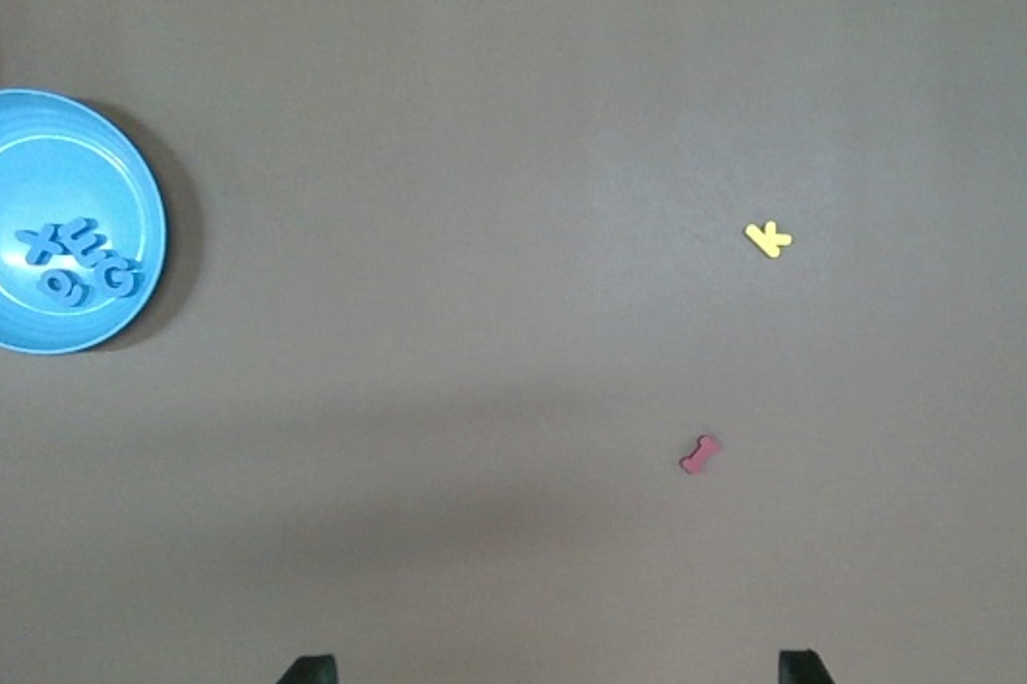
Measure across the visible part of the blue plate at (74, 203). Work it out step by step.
Actual span ~ 18.7 cm
Edges: (76, 103), (76, 350)
Apparent span = 350 - 103 = 247 px
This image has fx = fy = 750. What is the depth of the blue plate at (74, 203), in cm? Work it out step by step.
Depth = focal length * actual span / apparent span = 750 * 18.7 / 247 = 56.8 cm
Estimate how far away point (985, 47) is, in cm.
58.3
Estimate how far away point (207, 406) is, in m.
0.610
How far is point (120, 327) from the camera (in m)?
0.572
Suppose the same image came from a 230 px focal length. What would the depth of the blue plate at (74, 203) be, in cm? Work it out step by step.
Depth = focal length * actual span / apparent span = 230 * 18.7 / 247 = 17.4 cm
